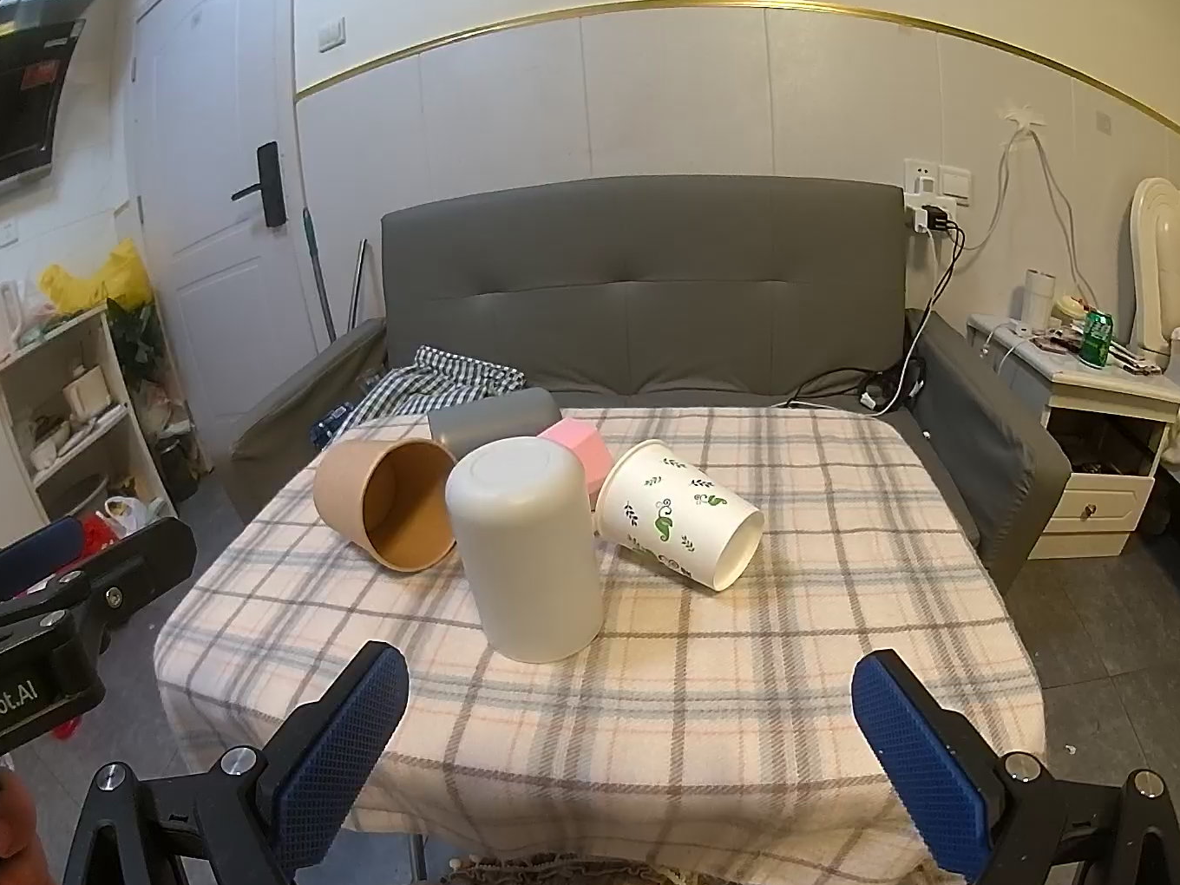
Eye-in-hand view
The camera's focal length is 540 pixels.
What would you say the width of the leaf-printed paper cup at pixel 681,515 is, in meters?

around 0.06 meters

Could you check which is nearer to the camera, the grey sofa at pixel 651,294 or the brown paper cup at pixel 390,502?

the brown paper cup

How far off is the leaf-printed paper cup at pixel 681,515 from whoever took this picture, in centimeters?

around 29 centimeters

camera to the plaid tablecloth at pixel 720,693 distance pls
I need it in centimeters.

around 25 centimeters

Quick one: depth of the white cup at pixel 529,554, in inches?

around 9 inches

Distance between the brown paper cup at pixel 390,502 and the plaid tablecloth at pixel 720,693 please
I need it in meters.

around 0.29 meters

